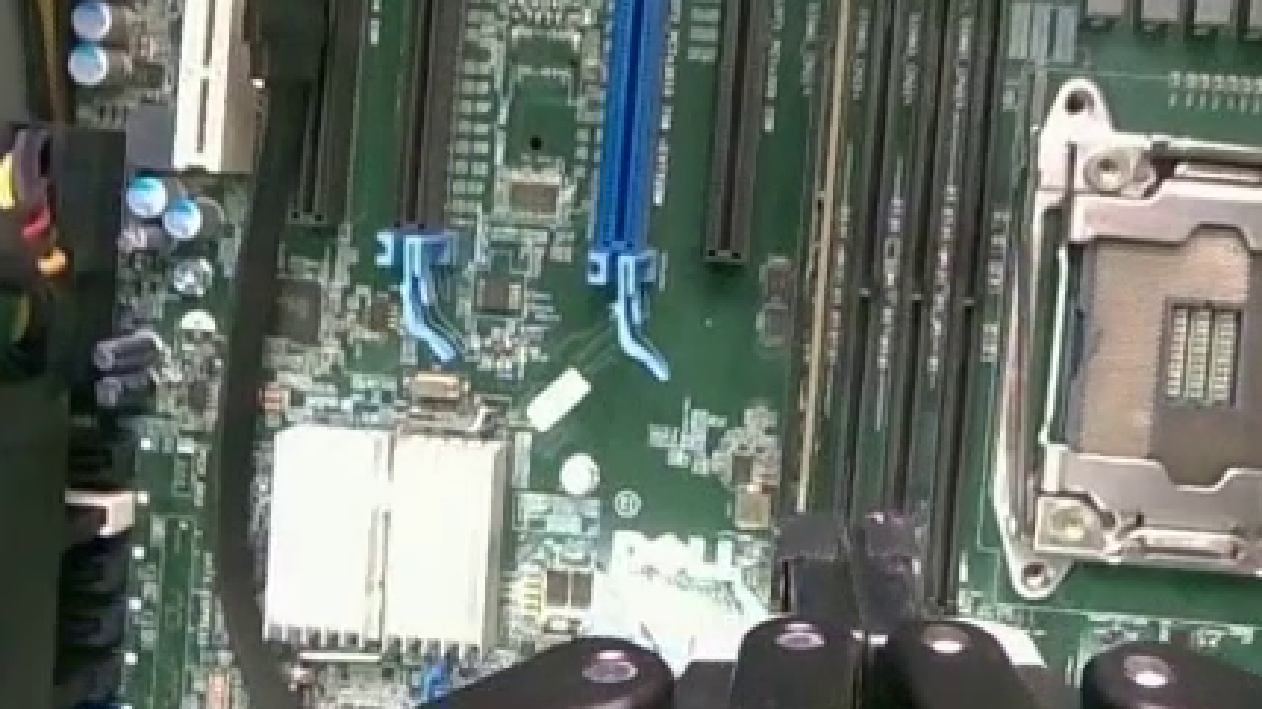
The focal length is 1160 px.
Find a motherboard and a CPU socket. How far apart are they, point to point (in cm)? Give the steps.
Motherboard: pixel (892, 66), depth ≈ 23.1 cm
CPU socket: pixel (1204, 292), depth ≈ 22.9 cm
Offset in the image plane ≈ 7.6 cm
Depth offset = 23.1 - 22.9 = 0.2 cm
Straight-line distance = √(offset in the image plane² + depth offset²) = √(7.6² + 0.2²) = 7.6 cm
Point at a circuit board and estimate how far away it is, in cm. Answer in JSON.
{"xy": [648, 483], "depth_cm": 23.5}
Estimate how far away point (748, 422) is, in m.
0.234
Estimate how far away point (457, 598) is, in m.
0.228
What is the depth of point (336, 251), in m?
0.237
